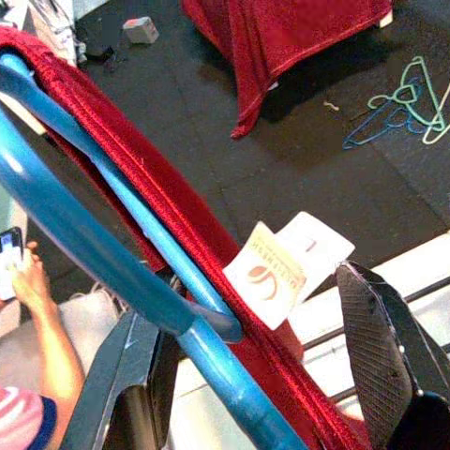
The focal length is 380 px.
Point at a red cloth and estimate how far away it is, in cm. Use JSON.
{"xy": [262, 35], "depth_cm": 107.5}
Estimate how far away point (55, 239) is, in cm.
6.0
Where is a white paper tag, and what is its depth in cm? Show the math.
Pixel: (265, 274)
Edge pixels: (241, 250), (295, 304)
Span in the image = √((295 - 241)² + (304 - 250)²) = 76 px
Real span ≈ 2.1 cm
Depth = focal length × real span / span in the image = 380 × 2.1 / 76 = 10.5 cm
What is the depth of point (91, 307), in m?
0.756
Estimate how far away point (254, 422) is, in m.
0.067
